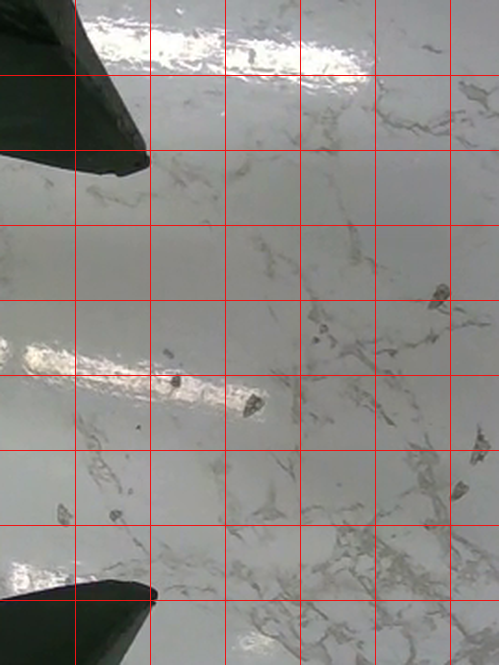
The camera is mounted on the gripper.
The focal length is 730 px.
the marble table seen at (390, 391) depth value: 29 centimeters.
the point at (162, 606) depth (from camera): 33 centimeters.
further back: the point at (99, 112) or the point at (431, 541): The point at (431, 541).
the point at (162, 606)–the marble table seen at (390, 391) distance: 15 centimeters.
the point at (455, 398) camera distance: 29 centimeters.
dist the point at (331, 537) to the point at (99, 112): 23 centimeters.
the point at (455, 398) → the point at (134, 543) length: 15 centimeters.
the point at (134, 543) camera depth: 32 centimeters.
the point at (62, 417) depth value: 32 centimeters.
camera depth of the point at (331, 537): 31 centimeters.
